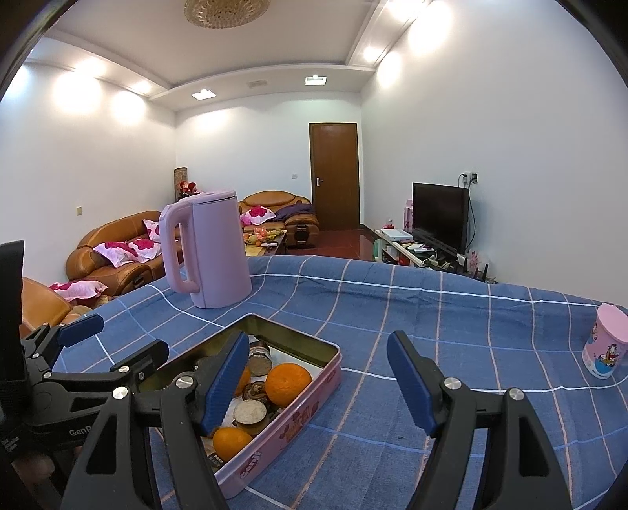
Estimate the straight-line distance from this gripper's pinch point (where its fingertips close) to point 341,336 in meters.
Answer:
0.229

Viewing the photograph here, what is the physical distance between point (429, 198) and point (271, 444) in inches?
76.84

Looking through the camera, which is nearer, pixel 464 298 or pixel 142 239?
pixel 464 298

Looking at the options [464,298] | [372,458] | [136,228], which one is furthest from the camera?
[136,228]

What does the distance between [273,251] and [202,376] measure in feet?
6.313

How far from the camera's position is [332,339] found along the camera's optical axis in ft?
1.120

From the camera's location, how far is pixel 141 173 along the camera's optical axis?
2739mm

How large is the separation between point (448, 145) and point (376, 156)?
192.9cm

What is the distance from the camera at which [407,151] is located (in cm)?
230.1

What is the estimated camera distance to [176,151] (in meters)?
3.653

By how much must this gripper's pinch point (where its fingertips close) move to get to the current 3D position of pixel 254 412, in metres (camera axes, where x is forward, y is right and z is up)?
(0.062, -0.059, -0.096)

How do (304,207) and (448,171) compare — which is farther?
(304,207)

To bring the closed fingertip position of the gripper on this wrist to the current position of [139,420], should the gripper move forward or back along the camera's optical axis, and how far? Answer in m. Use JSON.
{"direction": "back", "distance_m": 0.077}

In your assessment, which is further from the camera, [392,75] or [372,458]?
[392,75]

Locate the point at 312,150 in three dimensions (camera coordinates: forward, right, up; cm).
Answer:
(395.4, -7.5, 214.4)

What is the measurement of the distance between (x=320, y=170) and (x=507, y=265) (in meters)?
3.636

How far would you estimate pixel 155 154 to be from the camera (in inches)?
119.55

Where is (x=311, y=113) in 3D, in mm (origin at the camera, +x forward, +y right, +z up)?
(3720, -97, 2833)

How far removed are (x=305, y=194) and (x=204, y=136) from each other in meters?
2.277

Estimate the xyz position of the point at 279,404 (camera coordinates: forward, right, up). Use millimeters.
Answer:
(205, -36, -130)

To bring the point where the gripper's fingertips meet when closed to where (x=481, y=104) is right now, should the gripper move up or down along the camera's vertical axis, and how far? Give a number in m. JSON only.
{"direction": "up", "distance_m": 1.119}

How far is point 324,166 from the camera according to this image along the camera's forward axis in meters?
4.072

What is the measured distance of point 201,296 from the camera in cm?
43.0

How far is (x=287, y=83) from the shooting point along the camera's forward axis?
318.2 centimetres

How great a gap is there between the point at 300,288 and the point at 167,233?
0.266 metres

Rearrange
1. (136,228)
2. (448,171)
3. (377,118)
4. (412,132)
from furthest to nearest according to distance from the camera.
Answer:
1. (377,118)
2. (136,228)
3. (412,132)
4. (448,171)

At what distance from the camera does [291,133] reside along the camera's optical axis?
3.809 meters
